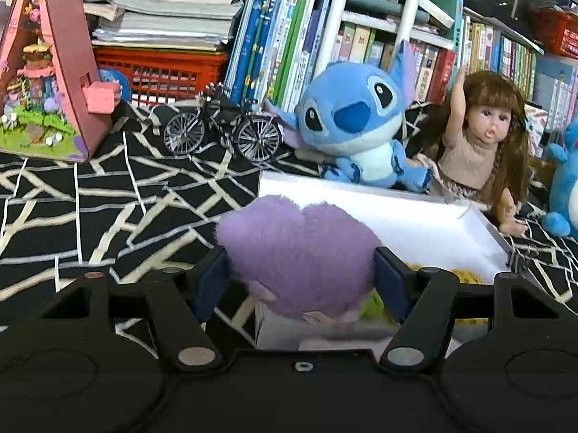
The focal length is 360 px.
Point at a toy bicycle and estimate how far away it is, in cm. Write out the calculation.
Pixel: (251, 134)
Edges: (171, 117), (278, 127)
Apparent span = sqrt((278 - 171)^2 + (127 - 117)^2) = 107 px
Actual span: about 15.8 cm
Distance from the camera = focal length * actual span / apparent span = 360 * 15.8 / 107 = 53.2 cm
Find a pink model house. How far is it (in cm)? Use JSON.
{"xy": [49, 104], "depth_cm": 36.5}
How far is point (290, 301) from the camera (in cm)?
13.0
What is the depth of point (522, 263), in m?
0.351
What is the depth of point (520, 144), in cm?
48.2
